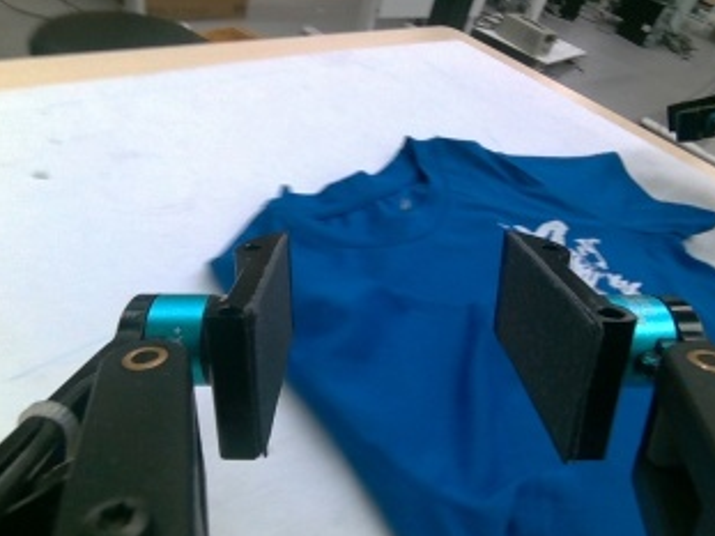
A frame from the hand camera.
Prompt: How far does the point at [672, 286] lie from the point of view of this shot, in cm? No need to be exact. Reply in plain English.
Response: The camera is 32 centimetres from the point at [672, 286].

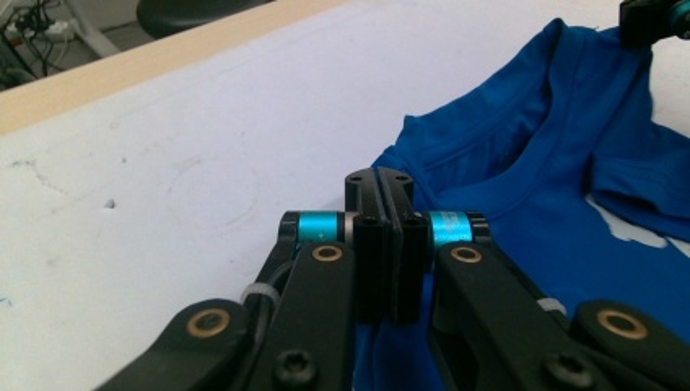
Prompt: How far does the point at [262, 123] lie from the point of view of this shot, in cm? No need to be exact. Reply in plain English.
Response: The camera is 23 centimetres from the point at [262, 123].

